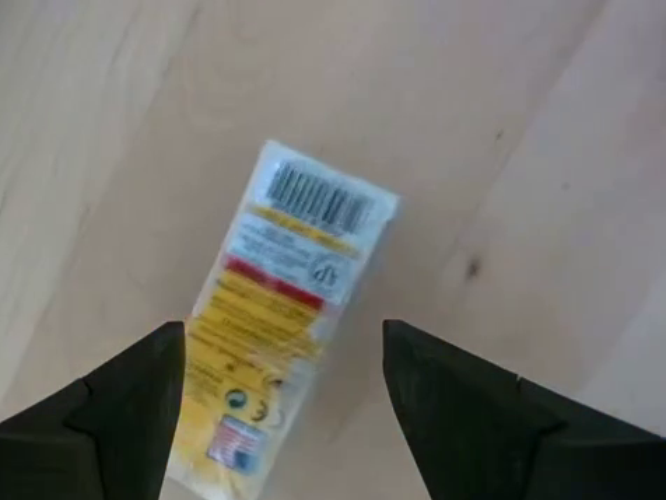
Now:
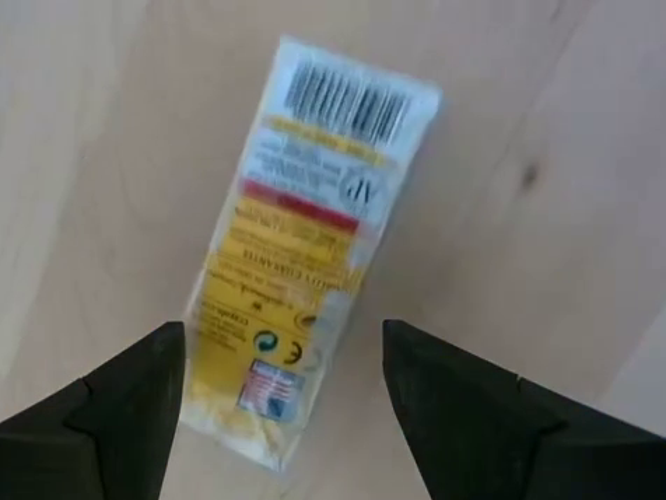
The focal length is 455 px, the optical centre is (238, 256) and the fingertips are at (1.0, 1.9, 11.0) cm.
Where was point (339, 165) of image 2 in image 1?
[309, 251]
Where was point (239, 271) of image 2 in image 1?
[217, 335]
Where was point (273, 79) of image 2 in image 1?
[257, 173]
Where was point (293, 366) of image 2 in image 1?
[258, 423]
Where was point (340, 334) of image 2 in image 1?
[303, 397]
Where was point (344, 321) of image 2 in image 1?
[307, 386]
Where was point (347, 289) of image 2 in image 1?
[311, 358]
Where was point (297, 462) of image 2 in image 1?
out of view
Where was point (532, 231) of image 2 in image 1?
[475, 316]
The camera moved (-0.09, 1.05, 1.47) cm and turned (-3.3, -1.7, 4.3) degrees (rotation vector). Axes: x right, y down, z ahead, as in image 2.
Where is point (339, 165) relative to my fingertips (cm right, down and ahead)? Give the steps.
In image 1: (309, 251)
Lens distortion: small
Corrected for the turn = (309, 251) rotated by (3.3, 1.7, -4.3) degrees = (322, 219)
Disparity in y = 219 - 165 = 54 px
Pixels from centre = 219 - 256 = -37 px
Depth = (focal length · move down - pixels from centre · move ahead) / disparity = (455 · 1.05 - (-37) · 1.47) / 54 = (477.75 - (-54.39)) / 54 = 532.14 / 54 = 9.9 cm
Right of the camera = (x - centre x) · depth / focal length = (339 - 238) · 9.9 / 455 = 2.2 cm
Down from the camera = (y - centre y) · depth / focal length = (165 - 256) · 9.9 / 455 = -2.0 cm
Offset = (right, down, depth) - fingertips = (2.2, -2.0, 9.9) - (1.0, 1.9, 11.0) = (1.2, -3.9, -1.1) cm
Is that point where the fingertips would close? no
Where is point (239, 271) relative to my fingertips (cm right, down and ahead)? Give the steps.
In image 1: (217, 335)
Lens distortion: small
Corrected for the turn = (217, 335) rotated by (3.3, 1.7, -4.3) degrees = (236, 309)
Disparity in y = 309 - 271 = 38 px
Pixels from centre = 309 - 256 = 53 px
Depth = (focal length · move down - pixels from centre · move ahead) / disparity = (455 · 1.05 - 53 · 1.47) / 38 = (477.75 - 77.91) / 38 = 399.84 / 38 = 10.5 cm
Right of the camera = (x - centre x) · depth / focal length = (239 - 238) · 10.5 / 455 = 0.0 cm
Down from the camera = (y - centre y) · depth / focal length = (271 - 256) · 10.5 / 455 = 0.3 cm
Offset = (right, down, depth) - fingertips = (0.0, 0.3, 10.5) - (1.0, 1.9, 11.0) = (-1.0, -1.6, -0.5) cm
Is that point where the fingertips would close? maybe
